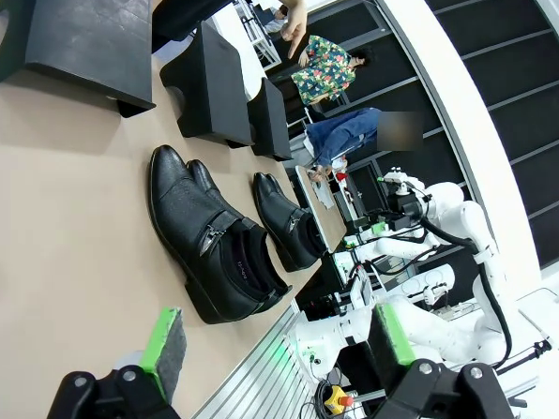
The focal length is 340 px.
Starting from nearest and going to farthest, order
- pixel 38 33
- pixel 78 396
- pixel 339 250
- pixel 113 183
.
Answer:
1. pixel 78 396
2. pixel 38 33
3. pixel 113 183
4. pixel 339 250

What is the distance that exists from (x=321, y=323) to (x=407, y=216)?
47.5 cm

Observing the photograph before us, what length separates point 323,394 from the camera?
1066 millimetres

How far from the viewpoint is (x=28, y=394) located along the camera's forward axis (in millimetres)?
182

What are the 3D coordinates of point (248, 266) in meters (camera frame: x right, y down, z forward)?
(-0.043, 0.079, 0.465)

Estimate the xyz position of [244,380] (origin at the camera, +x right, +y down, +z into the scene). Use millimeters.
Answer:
(-84, 414, 753)

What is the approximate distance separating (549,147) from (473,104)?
1.305 m

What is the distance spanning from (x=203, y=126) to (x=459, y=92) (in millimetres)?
4395

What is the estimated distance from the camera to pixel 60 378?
0.216m

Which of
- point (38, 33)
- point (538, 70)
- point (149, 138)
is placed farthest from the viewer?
point (538, 70)

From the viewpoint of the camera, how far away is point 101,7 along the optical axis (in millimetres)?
335

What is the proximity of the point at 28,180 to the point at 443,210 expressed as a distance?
94.5 centimetres

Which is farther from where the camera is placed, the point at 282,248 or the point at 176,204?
the point at 282,248

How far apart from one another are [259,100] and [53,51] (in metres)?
0.766

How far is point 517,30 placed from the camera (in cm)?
352.5

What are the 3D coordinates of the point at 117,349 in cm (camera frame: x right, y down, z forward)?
(-16.3, 14.0, 29.6)

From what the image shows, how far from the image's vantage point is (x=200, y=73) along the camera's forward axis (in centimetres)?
60.3

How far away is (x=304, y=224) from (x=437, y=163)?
4.059 metres

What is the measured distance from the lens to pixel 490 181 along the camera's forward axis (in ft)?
12.894

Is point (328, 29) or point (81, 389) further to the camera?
point (328, 29)

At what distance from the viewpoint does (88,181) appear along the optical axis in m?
0.358

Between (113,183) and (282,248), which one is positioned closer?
(113,183)

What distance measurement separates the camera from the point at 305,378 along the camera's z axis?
1.033 meters
